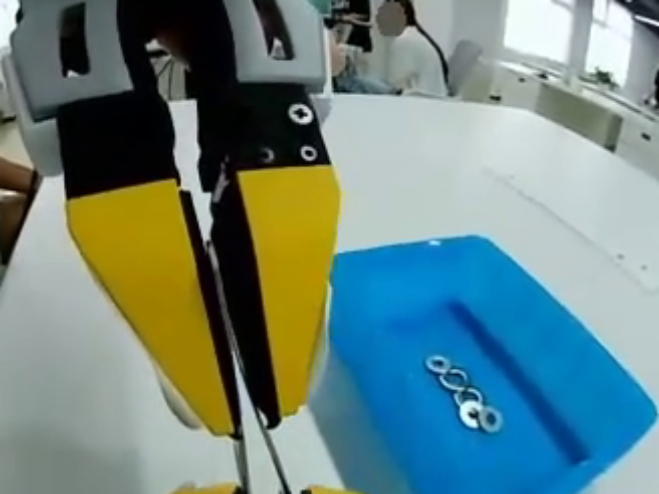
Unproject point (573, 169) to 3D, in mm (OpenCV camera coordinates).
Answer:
(439, -148, 668)

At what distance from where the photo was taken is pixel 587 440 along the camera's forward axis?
190mm

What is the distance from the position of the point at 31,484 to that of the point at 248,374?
161 millimetres

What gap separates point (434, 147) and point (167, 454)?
571 millimetres

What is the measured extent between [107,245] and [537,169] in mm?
677

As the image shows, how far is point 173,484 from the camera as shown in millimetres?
159

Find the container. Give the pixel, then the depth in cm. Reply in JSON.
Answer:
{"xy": [533, 408], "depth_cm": 21.7}

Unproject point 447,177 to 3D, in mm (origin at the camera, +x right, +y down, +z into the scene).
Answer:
(149, -89, 520)

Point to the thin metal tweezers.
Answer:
(286, 492)

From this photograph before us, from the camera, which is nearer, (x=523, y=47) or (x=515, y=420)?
(x=515, y=420)

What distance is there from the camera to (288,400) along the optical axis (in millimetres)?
73

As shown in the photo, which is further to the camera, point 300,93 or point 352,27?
point 352,27

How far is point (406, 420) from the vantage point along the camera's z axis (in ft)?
0.569

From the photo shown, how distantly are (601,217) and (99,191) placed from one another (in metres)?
0.595

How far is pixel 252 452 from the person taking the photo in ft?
0.595

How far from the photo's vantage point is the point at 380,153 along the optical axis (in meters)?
0.566

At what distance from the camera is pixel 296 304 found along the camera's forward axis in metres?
0.076

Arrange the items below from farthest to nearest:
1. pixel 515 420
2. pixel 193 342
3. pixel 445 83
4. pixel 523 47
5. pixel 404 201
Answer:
pixel 523 47 → pixel 445 83 → pixel 404 201 → pixel 515 420 → pixel 193 342

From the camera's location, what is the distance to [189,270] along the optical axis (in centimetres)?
6.9
